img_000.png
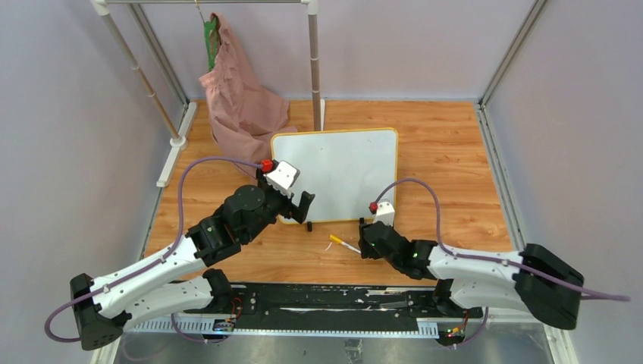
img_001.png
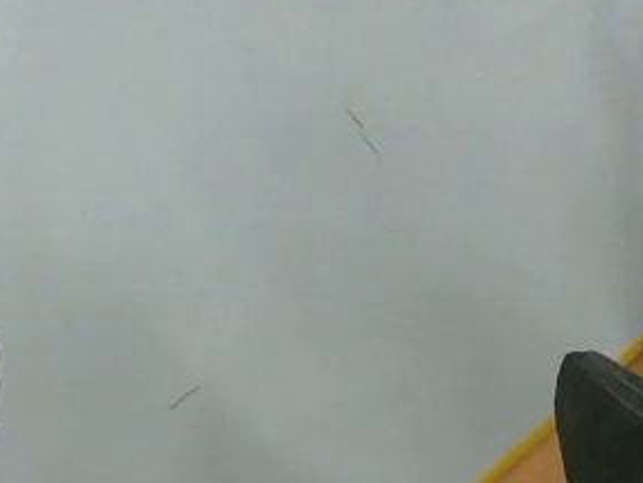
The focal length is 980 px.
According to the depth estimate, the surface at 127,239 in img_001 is 0.256 m from the camera.
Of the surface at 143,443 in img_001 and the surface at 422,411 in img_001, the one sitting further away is the surface at 422,411 in img_001.
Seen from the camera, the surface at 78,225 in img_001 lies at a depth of 0.249 m.
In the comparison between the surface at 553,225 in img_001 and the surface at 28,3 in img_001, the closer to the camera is the surface at 28,3 in img_001.
